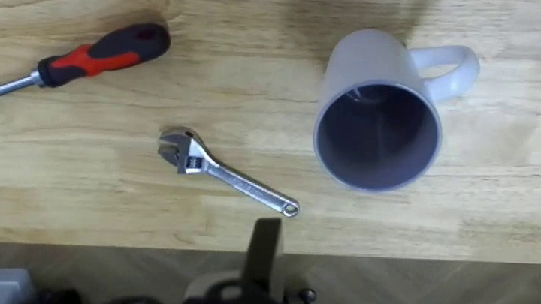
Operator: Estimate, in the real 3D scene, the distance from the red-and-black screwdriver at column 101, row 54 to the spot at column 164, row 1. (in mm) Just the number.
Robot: 65
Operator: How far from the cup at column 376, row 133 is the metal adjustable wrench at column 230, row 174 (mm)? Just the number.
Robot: 156
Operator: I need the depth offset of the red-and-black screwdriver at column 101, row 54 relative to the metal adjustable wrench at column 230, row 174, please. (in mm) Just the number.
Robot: -69
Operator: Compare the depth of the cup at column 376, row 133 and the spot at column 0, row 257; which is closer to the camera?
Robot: cup at column 376, row 133
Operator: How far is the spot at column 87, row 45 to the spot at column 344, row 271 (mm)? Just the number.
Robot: 1160
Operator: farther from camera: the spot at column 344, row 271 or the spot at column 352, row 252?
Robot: spot at column 344, row 271
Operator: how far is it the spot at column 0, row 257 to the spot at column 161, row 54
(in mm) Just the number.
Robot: 1322
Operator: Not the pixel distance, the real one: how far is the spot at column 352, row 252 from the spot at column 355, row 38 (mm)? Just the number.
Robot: 237
